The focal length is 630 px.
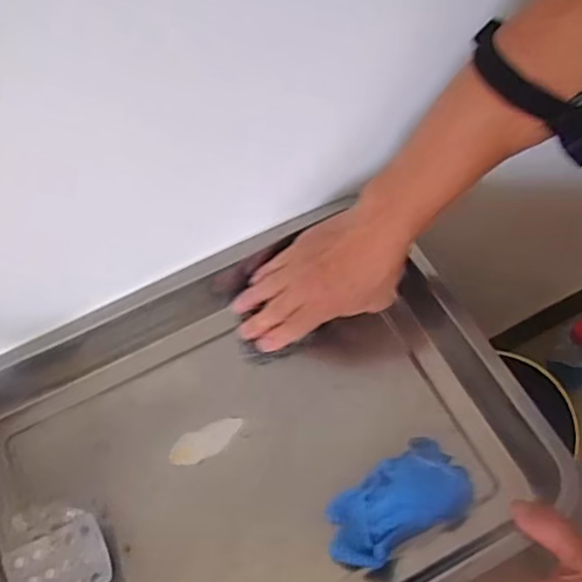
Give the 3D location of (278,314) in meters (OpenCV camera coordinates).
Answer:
(-0.009, 0.023, 0.574)

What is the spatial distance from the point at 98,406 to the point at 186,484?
0.114 meters

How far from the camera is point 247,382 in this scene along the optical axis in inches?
22.82

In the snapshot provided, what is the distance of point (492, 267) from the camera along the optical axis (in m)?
0.910

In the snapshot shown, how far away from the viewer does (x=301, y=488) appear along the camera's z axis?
0.519 metres

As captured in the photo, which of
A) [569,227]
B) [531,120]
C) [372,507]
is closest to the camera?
[531,120]

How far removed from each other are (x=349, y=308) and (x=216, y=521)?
0.207 metres

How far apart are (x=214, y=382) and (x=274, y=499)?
0.124 meters

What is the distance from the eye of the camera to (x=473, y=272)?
0.909 m

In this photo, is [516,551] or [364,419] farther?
[364,419]

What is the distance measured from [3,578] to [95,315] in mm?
222

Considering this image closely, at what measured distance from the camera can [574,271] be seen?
0.971 metres

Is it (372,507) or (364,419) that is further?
(364,419)

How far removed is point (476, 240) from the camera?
0.863m

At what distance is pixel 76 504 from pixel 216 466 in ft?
0.380

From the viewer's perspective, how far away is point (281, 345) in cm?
58.2

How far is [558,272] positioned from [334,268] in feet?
1.915

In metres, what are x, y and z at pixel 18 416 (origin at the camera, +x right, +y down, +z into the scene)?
(-0.240, 0.114, 0.593)

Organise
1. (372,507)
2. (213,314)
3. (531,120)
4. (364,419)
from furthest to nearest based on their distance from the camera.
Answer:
(213,314), (364,419), (372,507), (531,120)

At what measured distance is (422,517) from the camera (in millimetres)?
458

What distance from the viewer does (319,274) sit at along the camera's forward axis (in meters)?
0.522

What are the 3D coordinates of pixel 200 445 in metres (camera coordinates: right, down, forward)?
(-0.076, 0.135, 0.552)

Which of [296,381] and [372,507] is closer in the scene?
[372,507]
